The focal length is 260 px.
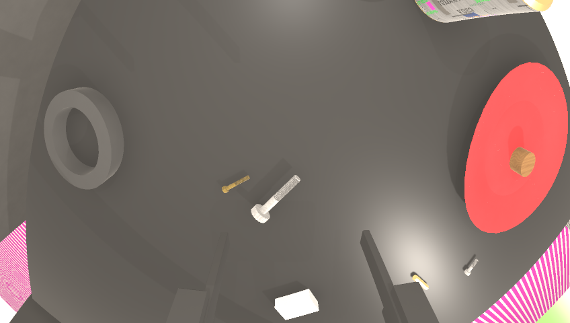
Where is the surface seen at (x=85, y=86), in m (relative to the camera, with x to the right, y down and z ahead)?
(-0.213, -0.080, 0.207)

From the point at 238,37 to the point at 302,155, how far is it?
0.398 ft

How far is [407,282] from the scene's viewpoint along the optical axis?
30.8 cm

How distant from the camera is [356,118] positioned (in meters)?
0.23

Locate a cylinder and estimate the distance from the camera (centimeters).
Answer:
(522, 161), 21.4 centimeters

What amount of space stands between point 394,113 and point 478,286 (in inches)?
15.07

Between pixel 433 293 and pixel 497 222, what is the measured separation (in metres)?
0.15

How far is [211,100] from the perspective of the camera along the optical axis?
0.715ft

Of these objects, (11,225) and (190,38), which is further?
(11,225)

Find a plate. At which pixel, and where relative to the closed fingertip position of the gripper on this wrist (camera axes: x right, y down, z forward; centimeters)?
(507,128), offset (25.8, -9.0, 6.1)

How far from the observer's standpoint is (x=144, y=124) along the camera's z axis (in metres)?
0.22

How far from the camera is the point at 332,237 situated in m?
0.27

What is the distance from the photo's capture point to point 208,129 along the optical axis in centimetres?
22.8

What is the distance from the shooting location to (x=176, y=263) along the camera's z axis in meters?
0.29

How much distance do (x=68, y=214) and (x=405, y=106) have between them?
44.5 centimetres

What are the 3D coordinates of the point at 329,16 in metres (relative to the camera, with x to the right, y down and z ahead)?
(0.038, -0.124, 0.192)

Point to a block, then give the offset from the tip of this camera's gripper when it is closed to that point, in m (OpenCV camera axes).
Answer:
(296, 304), offset (0.008, 0.133, 0.131)

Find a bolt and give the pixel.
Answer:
[263, 210]

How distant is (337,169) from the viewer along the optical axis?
243 mm

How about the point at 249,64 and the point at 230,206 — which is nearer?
the point at 249,64

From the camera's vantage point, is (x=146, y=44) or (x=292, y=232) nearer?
(x=146, y=44)
